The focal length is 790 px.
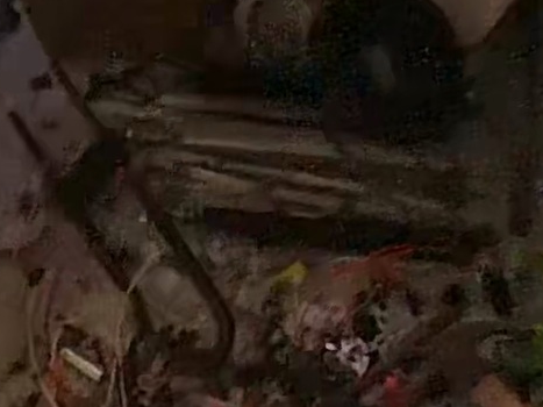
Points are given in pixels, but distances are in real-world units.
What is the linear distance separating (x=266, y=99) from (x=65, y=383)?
1.090 feet

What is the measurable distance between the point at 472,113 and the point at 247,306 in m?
0.282

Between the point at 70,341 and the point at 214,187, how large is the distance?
196 millimetres

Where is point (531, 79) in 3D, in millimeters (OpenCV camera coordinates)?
(241, -114, 728)

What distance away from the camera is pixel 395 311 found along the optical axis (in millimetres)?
721

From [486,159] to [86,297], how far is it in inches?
15.69

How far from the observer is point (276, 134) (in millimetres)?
783

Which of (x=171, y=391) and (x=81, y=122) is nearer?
(x=171, y=391)

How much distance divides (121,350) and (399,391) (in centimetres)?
25.4

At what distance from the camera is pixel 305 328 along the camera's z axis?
72.1cm

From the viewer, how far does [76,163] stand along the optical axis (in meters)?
0.798

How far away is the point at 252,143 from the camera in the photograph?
0.781 m

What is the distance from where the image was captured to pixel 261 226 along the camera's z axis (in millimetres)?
753

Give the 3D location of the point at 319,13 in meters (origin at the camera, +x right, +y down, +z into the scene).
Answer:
(0.047, -0.188, 0.780)

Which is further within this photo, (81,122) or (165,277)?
(81,122)

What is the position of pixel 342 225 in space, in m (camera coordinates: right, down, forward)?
(0.068, 0.021, 0.755)

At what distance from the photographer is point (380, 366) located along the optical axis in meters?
0.703

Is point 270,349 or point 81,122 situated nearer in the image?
point 270,349

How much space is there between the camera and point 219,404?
0.696 m

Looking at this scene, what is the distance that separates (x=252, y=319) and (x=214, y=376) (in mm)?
62

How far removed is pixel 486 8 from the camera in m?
0.743
